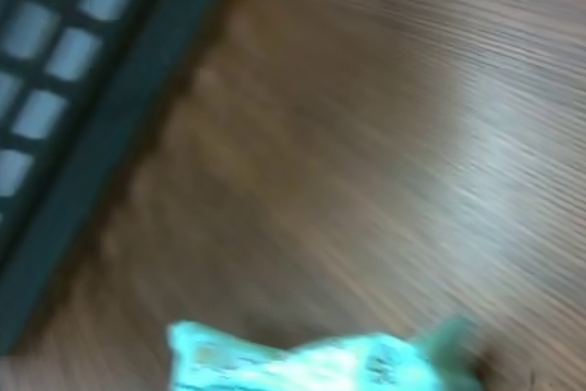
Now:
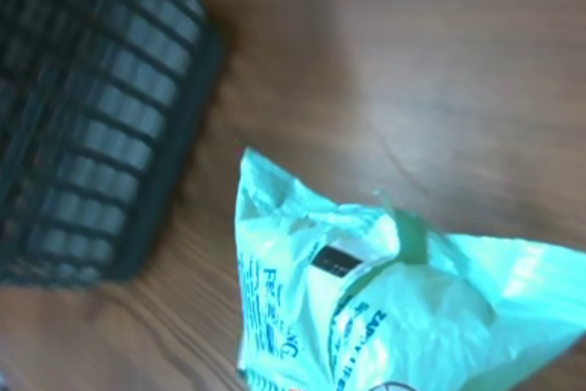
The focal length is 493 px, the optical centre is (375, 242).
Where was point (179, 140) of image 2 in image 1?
[105, 148]
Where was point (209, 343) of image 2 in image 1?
out of view
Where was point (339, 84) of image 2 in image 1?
[422, 161]
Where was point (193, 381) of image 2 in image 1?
out of view
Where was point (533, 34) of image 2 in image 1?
out of view
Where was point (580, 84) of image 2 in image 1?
out of view
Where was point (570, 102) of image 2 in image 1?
out of view
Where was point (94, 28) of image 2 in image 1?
out of view
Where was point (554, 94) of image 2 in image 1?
out of view
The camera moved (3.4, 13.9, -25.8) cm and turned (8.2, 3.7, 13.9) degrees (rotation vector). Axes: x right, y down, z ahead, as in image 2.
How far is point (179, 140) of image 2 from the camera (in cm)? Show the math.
Match in image 1: (105, 148)
Lens distortion: small
Corrected for the turn = (105, 148) rotated by (-8.2, -3.7, -13.9) degrees = (58, 290)
Parallax in y = 290 - 140 = 150 px
Pixels from centre = 290 - 242 = 48 px
Depth = (focal length * move down - pixels from centre * move ahead) / parallax = (493 * 13.9 - 48 * (-25.8)) / 150 = (6852.7 - (-1238.4)) / 150 = 8091.1 / 150 = 53.9 cm
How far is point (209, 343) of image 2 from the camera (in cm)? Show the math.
Match in image 1: out of view, so can't triangulate
Depth ≈ 45.7 cm
